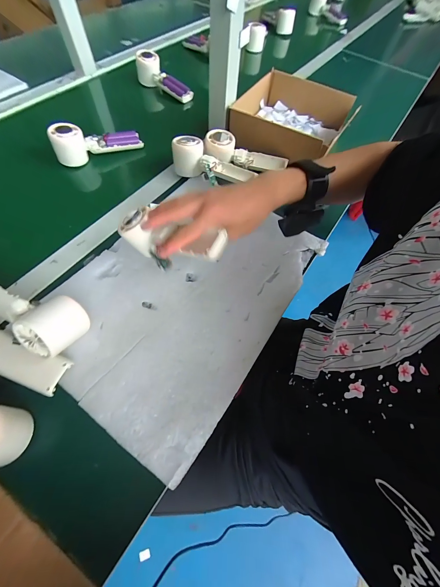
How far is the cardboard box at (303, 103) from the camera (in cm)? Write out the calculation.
Edges: (238, 98), (337, 130)
True size ≈ 23.0 cm
Size in pixels = sqrt((337 - 238)^2 + (130 - 98)^2) = 104 px
Focal length ≈ 240 px
Depth = focal length * true size / size in pixels = 240 * 23.0 / 104 = 53.1 cm
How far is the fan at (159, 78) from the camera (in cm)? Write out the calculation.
Edges: (138, 51), (187, 103)
True size ≈ 18.5 cm
Size in pixels = sqrt((187 - 138)^2 + (103 - 51)^2) = 71 px
Depth = focal length * true size / size in pixels = 240 * 18.5 / 71 = 62.5 cm
